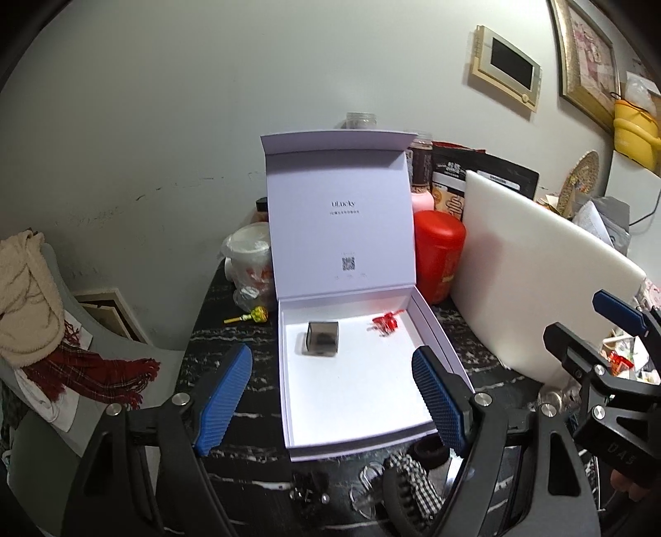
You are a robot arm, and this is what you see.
- If the small smoky grey cube at (323, 338) got shoved away from the red canister, would it move to the right from the camera's view?
= no
- Moving straight at a fixed speed, which of the small smoky grey cube at (323, 338) or the checkered scrunchie would take the camera more seconds to touch?
= the small smoky grey cube
- If the arm must stay on the far side of the checkered scrunchie from the lollipop, which side of the checkered scrunchie should it be on, left or right?
= right
- With two side-by-side cameras at this spot, which would have the smaller pixel offset between views: the checkered scrunchie or the red hair clip?
= the red hair clip
- If a horizontal line sweeps up the photo from its bottom edge, which would it touch first, the checkered scrunchie or the red hair clip?
= the checkered scrunchie
- For someone facing the lens head-on, which arm, right or left, would have to reach across their body to touch the red canister?
= right
